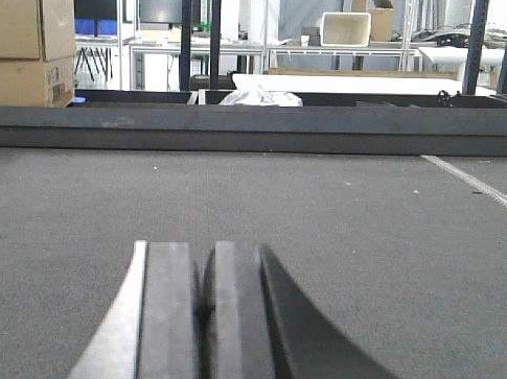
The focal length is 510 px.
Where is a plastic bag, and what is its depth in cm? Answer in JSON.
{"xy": [256, 96], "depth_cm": 166.7}
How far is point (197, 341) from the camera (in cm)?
8.3
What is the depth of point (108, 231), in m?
0.598
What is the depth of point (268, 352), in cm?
8.0
